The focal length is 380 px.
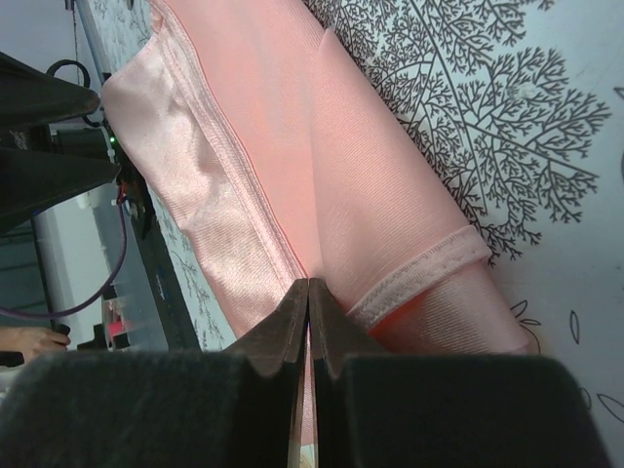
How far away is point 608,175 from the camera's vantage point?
0.232ft

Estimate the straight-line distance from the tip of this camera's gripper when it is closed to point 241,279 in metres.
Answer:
0.056

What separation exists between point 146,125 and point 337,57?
0.164m

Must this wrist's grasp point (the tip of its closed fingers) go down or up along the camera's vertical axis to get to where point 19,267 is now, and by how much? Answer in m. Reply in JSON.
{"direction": "down", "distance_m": 0.139}

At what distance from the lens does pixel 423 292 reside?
0.098 metres

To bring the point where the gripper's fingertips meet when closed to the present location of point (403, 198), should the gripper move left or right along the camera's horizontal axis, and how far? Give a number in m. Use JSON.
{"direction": "right", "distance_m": 0.025}

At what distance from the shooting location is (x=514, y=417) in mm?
30

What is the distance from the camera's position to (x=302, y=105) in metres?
0.133

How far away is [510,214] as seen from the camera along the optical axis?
0.287ft

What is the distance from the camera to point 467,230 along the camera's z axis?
9.1cm

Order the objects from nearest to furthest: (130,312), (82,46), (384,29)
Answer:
(384,29), (82,46), (130,312)

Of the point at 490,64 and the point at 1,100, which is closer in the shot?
the point at 490,64

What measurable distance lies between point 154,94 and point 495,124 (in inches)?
8.26

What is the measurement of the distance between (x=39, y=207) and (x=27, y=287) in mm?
2291

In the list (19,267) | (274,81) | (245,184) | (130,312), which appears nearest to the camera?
(274,81)

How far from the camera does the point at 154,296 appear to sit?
448mm

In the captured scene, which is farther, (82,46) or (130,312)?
(130,312)

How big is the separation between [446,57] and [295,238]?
0.085 m

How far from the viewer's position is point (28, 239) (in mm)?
2086

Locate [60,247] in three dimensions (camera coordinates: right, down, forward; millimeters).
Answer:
(-1421, 50, 2142)

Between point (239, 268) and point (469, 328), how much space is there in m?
0.126

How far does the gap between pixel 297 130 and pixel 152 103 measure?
13.8 centimetres

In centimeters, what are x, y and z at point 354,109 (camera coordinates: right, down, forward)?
(1.2, -3.7, 11.1)

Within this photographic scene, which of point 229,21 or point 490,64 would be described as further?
point 229,21

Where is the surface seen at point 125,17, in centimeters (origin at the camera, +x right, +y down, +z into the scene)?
(-16.3, -19.3, 33.1)

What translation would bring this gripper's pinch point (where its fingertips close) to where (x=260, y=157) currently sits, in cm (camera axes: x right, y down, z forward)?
(-2.1, -5.4, 1.5)

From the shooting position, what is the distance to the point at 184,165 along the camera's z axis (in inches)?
8.52
